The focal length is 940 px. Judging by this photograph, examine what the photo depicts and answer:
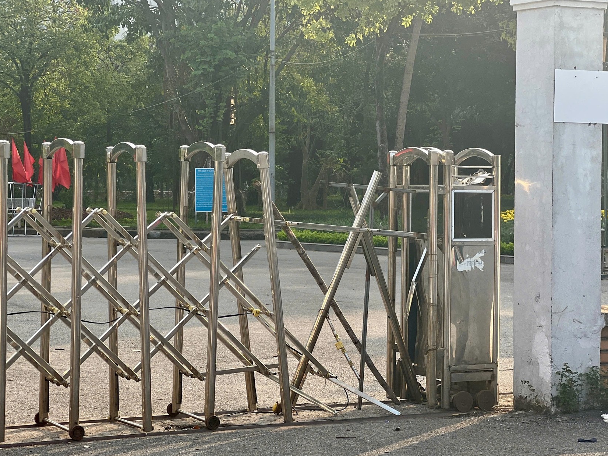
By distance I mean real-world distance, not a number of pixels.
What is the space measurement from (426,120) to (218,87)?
12660mm

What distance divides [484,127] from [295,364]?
121 feet

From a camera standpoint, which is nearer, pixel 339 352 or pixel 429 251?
pixel 429 251

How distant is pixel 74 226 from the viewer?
16.5 feet

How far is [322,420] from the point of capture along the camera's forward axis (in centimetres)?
567

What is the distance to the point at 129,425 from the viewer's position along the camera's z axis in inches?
219

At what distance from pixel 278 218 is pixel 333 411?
4.25 feet

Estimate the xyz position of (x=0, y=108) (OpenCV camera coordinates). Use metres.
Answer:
(-14.51, -5.71, 44.70)

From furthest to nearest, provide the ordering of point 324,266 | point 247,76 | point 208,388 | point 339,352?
1. point 247,76
2. point 324,266
3. point 339,352
4. point 208,388

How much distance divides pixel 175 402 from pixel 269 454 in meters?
1.25

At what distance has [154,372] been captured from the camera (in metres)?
7.38

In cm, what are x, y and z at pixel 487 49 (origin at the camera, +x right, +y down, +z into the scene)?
(720, -703, 3708)

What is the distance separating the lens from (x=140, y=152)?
17.2 ft

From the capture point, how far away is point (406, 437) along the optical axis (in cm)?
527

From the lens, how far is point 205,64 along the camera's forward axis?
3169 cm

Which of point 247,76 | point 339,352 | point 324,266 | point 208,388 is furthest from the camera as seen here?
point 247,76

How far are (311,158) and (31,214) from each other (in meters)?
46.6

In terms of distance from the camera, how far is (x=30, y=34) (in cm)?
4063

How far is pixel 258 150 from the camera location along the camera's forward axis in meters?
51.2

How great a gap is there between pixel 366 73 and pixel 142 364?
37.1m

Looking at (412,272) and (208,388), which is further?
(412,272)

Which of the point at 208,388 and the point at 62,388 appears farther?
the point at 62,388

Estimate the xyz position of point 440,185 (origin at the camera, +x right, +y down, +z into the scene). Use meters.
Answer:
(0.88, -0.27, 6.05)
